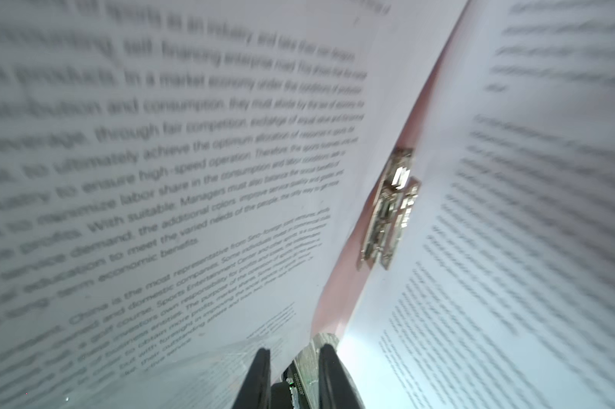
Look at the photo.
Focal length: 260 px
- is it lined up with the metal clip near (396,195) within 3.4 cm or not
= no
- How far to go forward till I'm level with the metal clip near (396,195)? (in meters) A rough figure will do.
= 0.10
